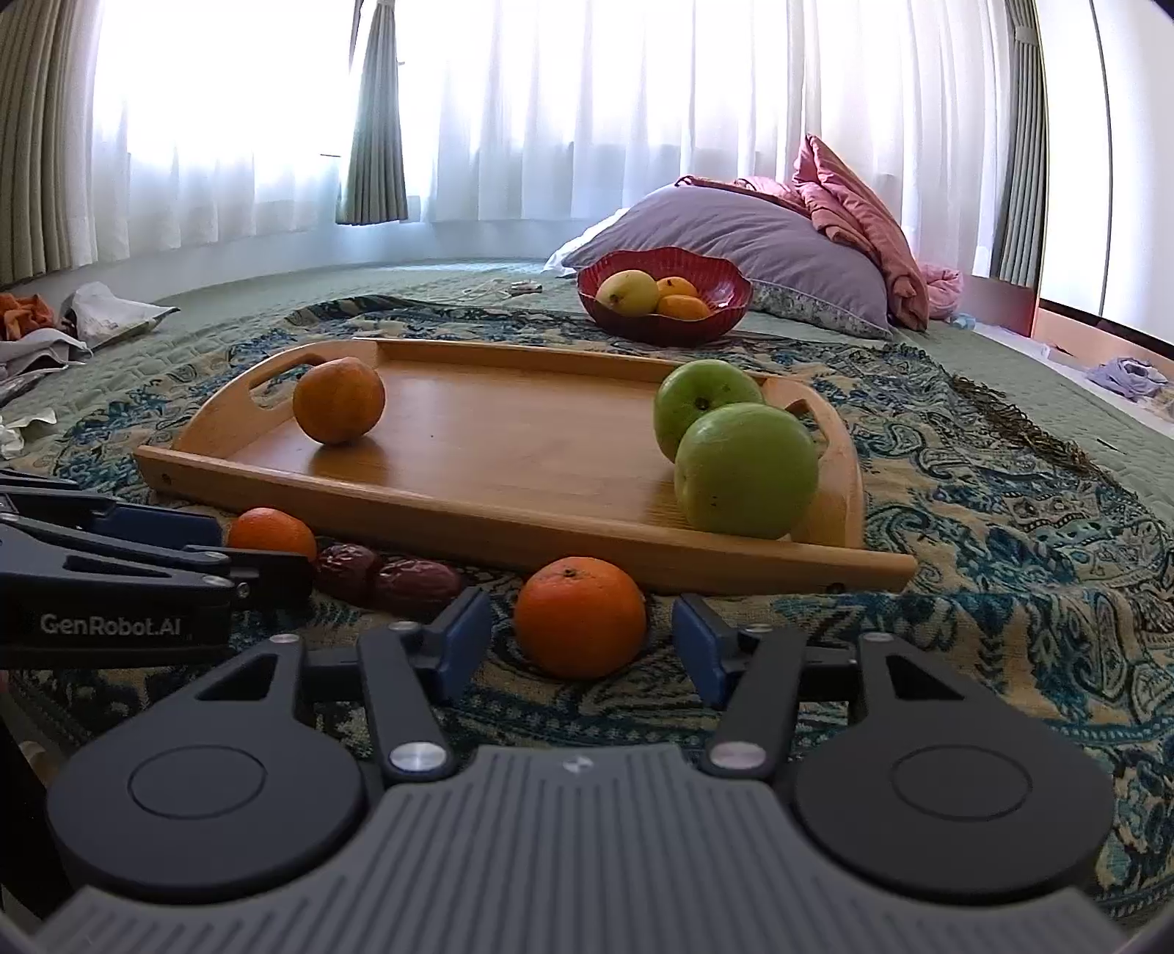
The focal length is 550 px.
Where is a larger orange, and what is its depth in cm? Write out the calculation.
Pixel: (580, 624)
Edges: (513, 618), (645, 618)
Span in the image = 645 - 513 = 132 px
Real span ≈ 3.9 cm
Distance = focal length × real span / span in the image = 550 × 3.9 / 132 = 16.2 cm
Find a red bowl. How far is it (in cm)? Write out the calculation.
Pixel: (719, 282)
Edges: (579, 292), (750, 299)
Span in the image = √((750 - 579)² + (299 - 292)²) = 171 px
Real span ≈ 21.0 cm
Distance = focal length × real span / span in the image = 550 × 21.0 / 171 = 67.5 cm
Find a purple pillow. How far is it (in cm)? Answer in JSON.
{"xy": [813, 279], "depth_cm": 87.1}
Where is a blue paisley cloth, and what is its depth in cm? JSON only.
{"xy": [1029, 617], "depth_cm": 14.4}
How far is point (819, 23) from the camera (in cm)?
118.3
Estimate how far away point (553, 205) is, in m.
1.655
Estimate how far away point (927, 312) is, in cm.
94.6
